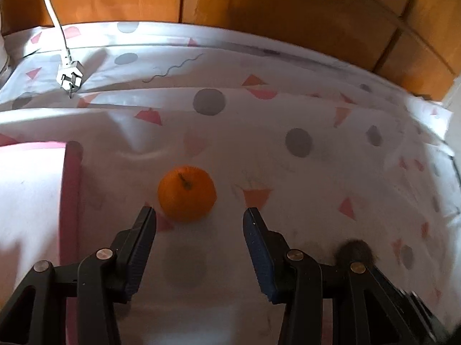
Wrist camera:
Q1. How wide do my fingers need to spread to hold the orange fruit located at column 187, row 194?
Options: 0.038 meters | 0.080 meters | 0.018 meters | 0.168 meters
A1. 0.038 meters

